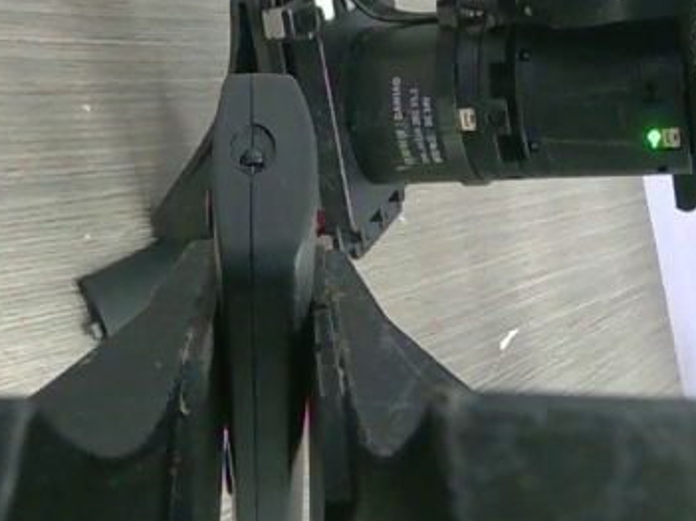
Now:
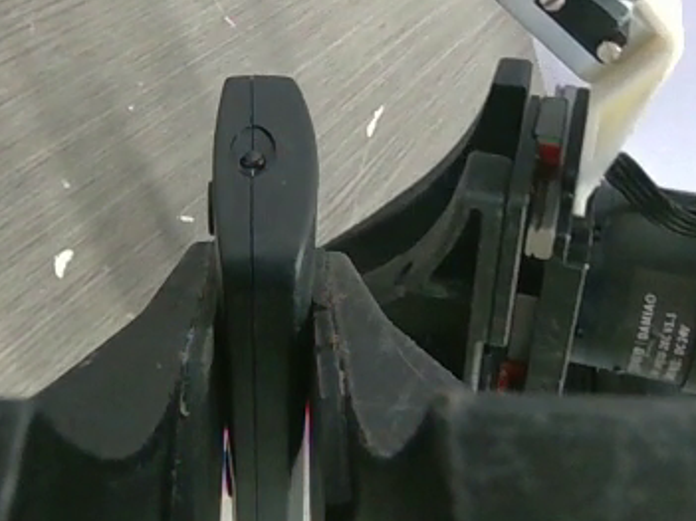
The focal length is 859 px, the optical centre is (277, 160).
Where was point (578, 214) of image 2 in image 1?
moved
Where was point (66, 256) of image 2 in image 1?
hidden
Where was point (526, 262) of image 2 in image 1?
moved
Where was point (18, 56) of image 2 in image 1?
hidden
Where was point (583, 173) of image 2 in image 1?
moved
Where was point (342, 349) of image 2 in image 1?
on the gripper
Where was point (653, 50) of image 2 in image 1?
moved
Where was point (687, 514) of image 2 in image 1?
on the gripper
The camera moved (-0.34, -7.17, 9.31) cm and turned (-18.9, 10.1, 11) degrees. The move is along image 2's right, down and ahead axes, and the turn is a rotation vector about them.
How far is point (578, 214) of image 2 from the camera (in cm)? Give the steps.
Match in image 1: it moved, so can't triangulate
Depth ≈ 22.0 cm
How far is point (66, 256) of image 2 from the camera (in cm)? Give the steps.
Match in image 1: hidden, so can't triangulate
Depth ≈ 30.0 cm
